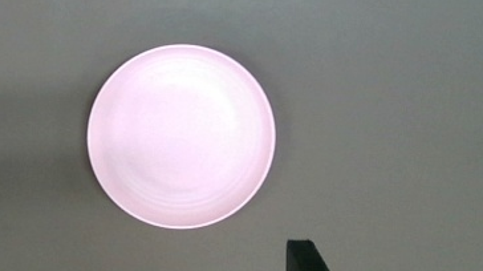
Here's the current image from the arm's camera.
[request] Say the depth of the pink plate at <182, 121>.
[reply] 55.3 centimeters.
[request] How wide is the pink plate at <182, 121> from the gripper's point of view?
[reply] 19.6 centimeters wide.
